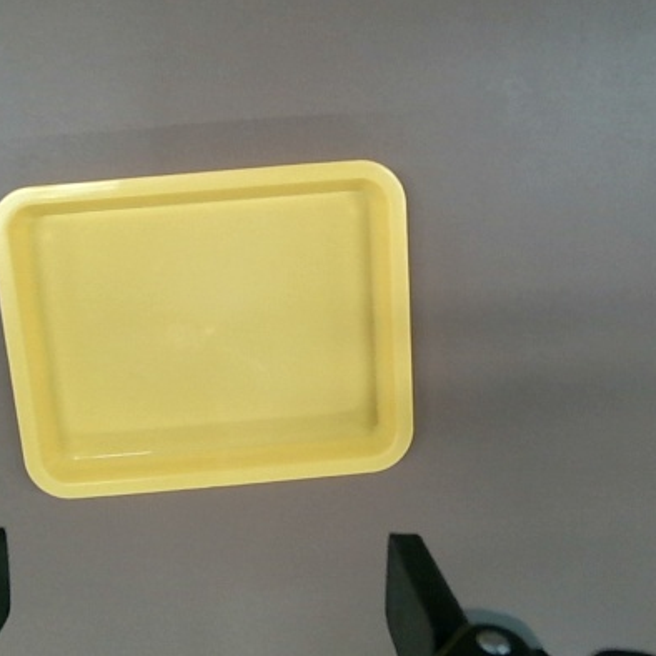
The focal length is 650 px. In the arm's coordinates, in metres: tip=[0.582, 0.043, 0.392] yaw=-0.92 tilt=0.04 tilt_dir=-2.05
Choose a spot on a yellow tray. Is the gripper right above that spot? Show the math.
Yellow tray: at (207, 325)
Where the gripper would land: (221, 311)
Gap right in the picture ≈ -0.013 m
Gap up in the picture ≈ -0.013 m
Picture right, in the arm's axes = (cos(yaw), sin(yaw)) = (cos(-0.92), sin(-0.92)) = (0.606, -0.796)
Picture up, in the arm's axes = (-sin(yaw), cos(yaw)) = (0.796, 0.606)
Move = gap right × picture right + gap up × picture up = -0.013 × (0.606, -0.796) + (-0.013) × (0.796, 0.606) = (-0.018, 0.002) m
New position = tip + move = (0.582, 0.043) + (-0.018, 0.002) = (0.564, 0.045) m
Length of the move = √((-0.018)² + 0.002²) = 0.018 m
Lined up (within 0.02 m)? 0.018 < 0.02, so yes
